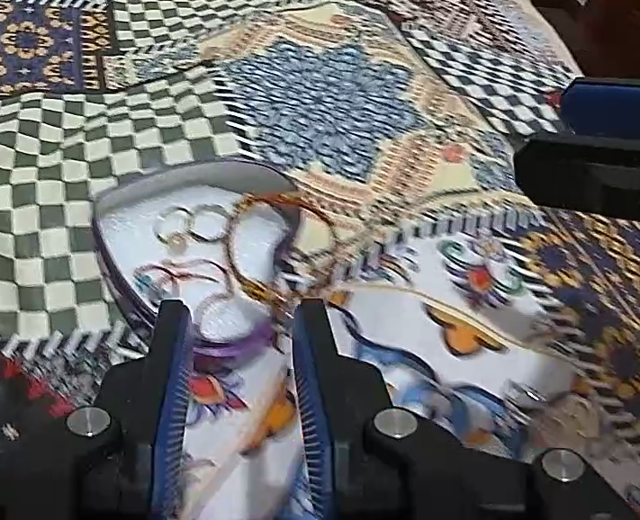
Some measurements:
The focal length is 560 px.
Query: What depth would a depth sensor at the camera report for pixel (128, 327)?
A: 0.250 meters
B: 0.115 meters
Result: A
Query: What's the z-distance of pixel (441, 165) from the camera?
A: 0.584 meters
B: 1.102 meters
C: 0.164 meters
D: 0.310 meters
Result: D
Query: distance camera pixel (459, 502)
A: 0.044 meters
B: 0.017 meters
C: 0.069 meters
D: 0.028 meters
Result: C
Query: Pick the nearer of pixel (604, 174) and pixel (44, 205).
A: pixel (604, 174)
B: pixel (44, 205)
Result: A
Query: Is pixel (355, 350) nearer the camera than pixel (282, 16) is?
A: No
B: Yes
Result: B
